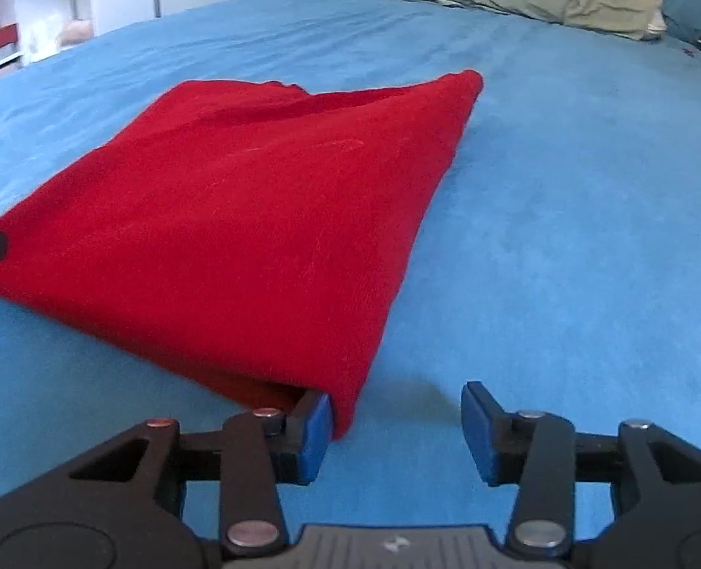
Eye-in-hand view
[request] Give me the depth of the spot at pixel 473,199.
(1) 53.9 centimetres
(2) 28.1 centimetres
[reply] (2)
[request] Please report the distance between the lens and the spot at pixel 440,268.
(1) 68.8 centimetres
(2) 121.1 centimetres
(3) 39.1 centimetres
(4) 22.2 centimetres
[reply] (4)
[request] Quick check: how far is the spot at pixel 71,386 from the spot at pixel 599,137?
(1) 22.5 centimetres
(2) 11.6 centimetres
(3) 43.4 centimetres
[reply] (3)
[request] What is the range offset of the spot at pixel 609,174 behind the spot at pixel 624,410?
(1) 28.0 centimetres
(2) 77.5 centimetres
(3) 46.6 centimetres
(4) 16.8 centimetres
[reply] (4)
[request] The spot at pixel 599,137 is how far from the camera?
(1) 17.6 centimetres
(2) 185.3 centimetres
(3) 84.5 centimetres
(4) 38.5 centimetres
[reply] (4)
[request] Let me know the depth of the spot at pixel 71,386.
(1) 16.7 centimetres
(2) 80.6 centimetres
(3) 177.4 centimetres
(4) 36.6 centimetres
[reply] (1)
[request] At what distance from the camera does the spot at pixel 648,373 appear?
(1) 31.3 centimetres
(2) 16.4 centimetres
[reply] (2)
